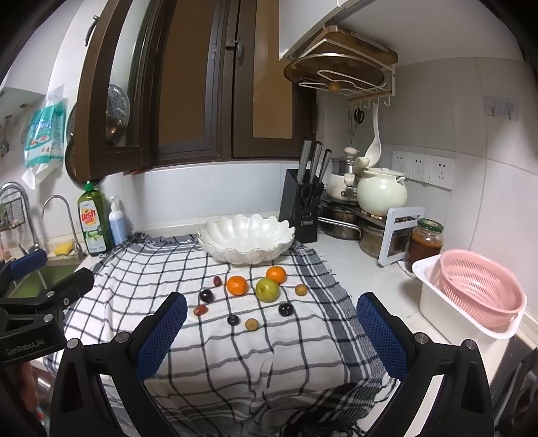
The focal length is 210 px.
Does the green apple fall short of being as far from the camera as the knife block at (x=301, y=217)?
yes
Under the convention that brightness falls off with distance from the lens in a depth image, which object shows up more brightly, the green apple or the knife block at (x=301, y=217)?
the green apple
In pixel coordinates where y counts downward from the top row, which of the knife block at (x=301, y=217) or the green apple has the larger y value?
the green apple
